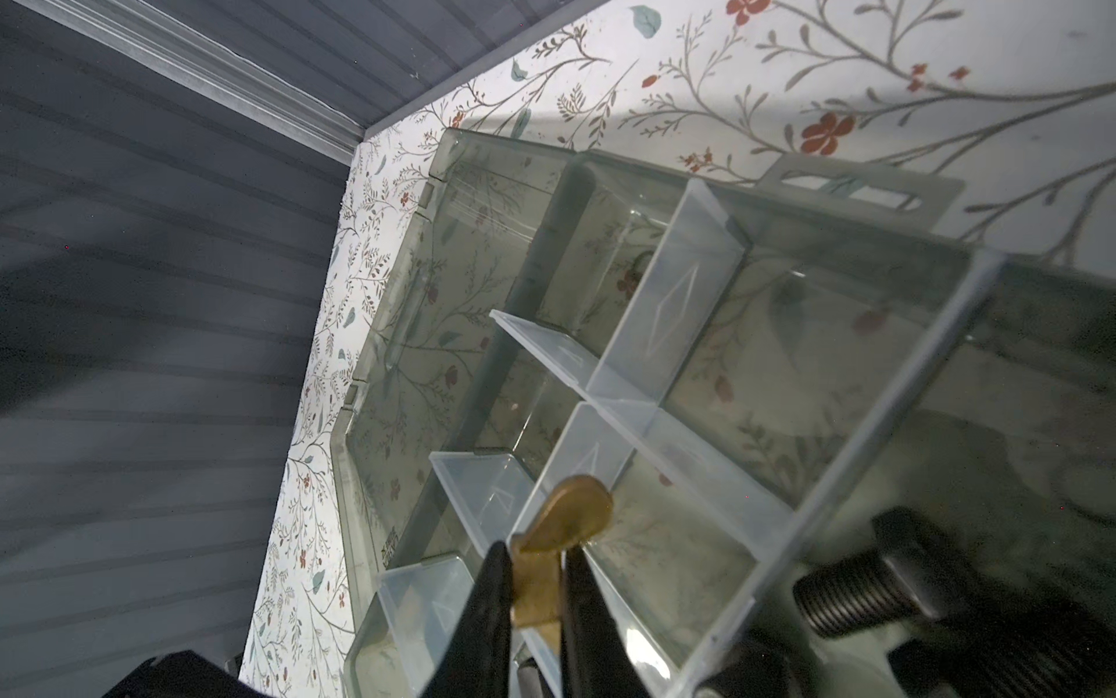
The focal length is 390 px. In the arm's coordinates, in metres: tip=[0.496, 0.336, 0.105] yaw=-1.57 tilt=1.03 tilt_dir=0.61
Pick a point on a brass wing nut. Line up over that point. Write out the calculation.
Brass wing nut: pixel (567, 508)
Spot straight below the gripper: (685, 528)
Offset right in the picture ≈ 0.014 m (measured parallel to the ground, though from here the point appears left of the landing spot)
Offset up in the picture ≈ 0.012 m
Picture right, in the arm's axes = (cos(yaw), sin(yaw)) = (cos(-1.57), sin(-1.57)) = (0.001, -1.000)
Picture up, in the arm's axes = (-sin(yaw), cos(yaw)) = (1.000, 0.001)
Move = offset right × picture right + offset up × picture up = 0.014 × (0.001, -1.000) + 0.012 × (1.000, 0.001) = (0.012, -0.014) m
Goal = tip + move = (0.496, 0.336) + (0.012, -0.014) = (0.508, 0.322) m
Distance to move = √(0.012² + (-0.014)²) = 0.018 m
Already lined up (within 0.02 m)? 0.018 < 0.02, so yes
